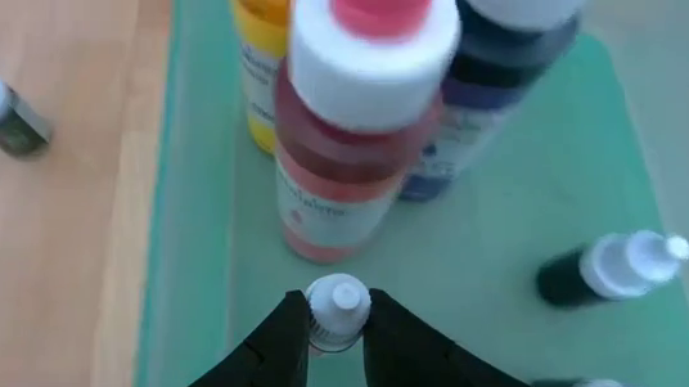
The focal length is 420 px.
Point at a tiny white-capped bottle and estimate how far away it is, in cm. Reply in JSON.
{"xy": [334, 309], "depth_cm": 9.3}
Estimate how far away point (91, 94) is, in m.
0.173
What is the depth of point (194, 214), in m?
0.157
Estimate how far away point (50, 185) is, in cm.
15.9
